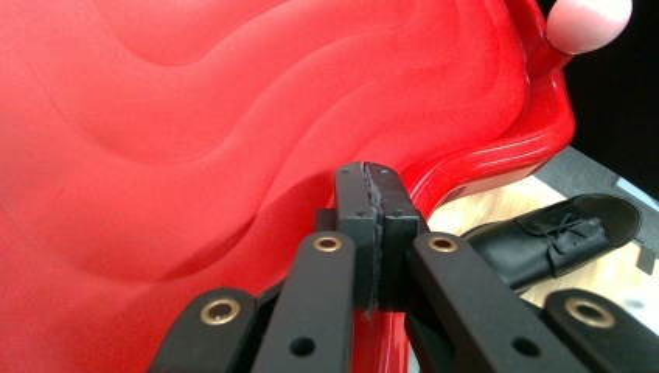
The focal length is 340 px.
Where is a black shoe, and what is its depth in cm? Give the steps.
Location: (538, 244)
Endpoints: (545, 207), (567, 272)
Apparent size = √((567 − 545)² + (272 − 207)²) = 69 px
True size ≈ 8.3 cm
Distance = focal length × true size / apparent size = 340 × 8.3 / 69 = 40.9 cm
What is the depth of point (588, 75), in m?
1.133
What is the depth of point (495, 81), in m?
0.163
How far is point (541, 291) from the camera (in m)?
0.456
